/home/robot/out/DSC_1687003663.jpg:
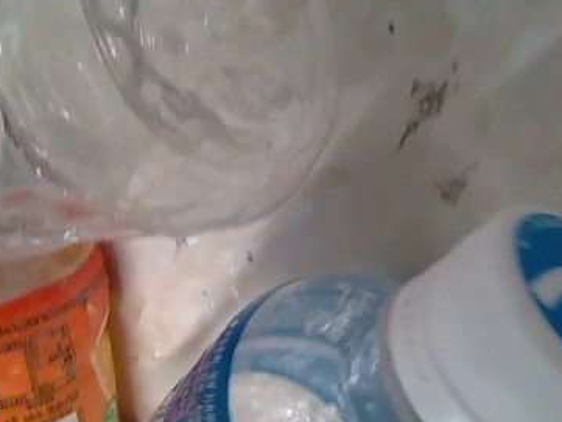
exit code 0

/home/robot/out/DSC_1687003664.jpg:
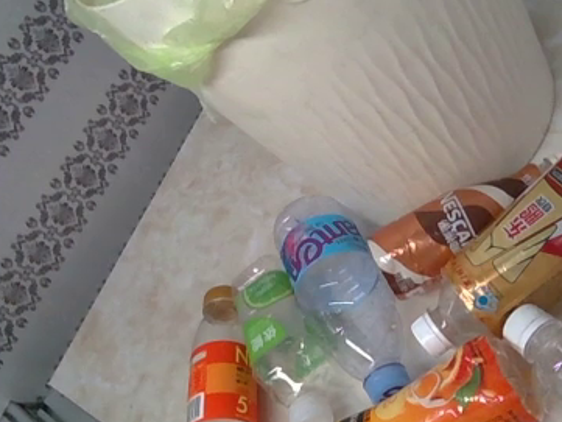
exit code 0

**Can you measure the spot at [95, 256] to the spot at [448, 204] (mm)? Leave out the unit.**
582

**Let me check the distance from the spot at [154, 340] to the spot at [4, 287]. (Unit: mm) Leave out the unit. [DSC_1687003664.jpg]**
246

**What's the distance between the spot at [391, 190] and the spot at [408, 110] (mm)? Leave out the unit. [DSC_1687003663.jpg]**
17

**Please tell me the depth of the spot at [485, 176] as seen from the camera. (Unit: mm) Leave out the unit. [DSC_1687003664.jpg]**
461

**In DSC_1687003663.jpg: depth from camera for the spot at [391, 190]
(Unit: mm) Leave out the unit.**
123

